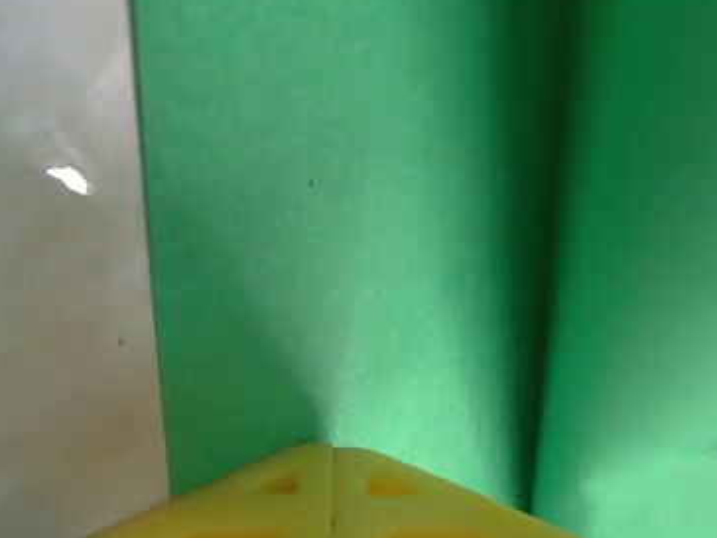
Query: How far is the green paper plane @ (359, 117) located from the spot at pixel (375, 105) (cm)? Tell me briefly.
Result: About 0.2 cm.
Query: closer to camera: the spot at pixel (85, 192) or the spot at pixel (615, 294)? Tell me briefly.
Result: That would be the spot at pixel (85, 192).
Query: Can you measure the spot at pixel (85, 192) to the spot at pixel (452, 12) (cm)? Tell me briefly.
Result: Looks like 4.0 cm.
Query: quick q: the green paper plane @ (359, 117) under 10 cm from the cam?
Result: yes
